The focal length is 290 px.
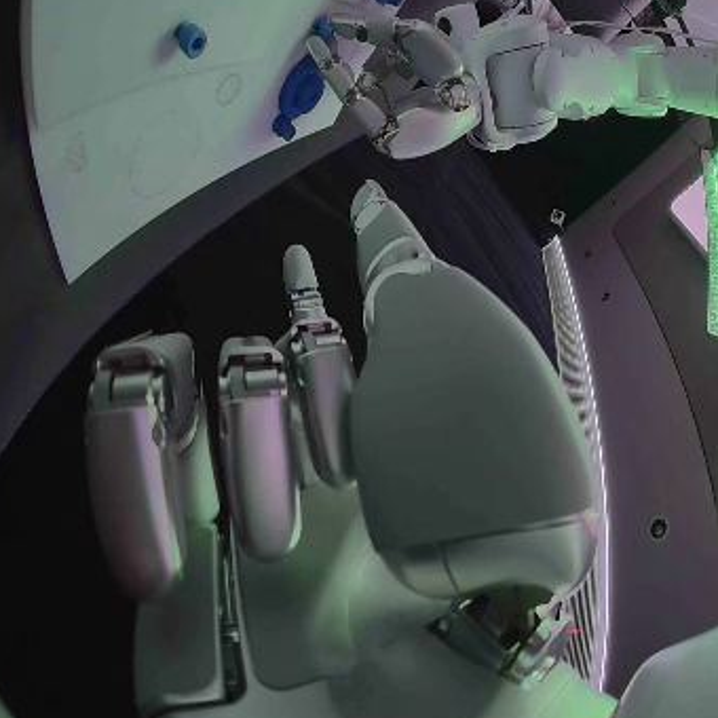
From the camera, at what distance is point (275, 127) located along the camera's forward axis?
0.256 metres

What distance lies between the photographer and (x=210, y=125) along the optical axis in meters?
0.180

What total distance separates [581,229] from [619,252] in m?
0.587

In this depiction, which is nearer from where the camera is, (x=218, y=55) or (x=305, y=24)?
(x=218, y=55)

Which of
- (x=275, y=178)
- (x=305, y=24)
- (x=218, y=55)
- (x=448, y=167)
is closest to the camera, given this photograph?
(x=218, y=55)

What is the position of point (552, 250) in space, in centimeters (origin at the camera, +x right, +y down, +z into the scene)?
(207.0, -88.1, 253.8)

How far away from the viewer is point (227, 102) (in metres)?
0.175

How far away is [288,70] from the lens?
20.4cm

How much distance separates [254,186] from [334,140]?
0.718 ft

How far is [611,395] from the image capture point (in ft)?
5.013

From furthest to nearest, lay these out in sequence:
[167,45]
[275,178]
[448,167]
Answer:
1. [448,167]
2. [275,178]
3. [167,45]

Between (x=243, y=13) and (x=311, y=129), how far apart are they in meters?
0.247

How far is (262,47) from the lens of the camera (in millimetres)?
157

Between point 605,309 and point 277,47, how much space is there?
260.4cm

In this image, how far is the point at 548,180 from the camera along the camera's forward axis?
7.207 feet

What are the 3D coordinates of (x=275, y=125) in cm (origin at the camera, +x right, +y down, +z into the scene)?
(-9.2, -19.4, 25.4)

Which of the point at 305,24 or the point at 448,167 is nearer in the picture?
the point at 305,24

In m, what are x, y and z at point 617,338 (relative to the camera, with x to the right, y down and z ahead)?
(1.917, -0.050, 1.603)

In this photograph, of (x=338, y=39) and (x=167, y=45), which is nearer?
(x=167, y=45)

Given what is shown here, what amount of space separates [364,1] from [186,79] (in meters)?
0.188

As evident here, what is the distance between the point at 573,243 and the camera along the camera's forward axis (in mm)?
2297

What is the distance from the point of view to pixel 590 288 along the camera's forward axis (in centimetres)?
197.0

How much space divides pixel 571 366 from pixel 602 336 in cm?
32.1
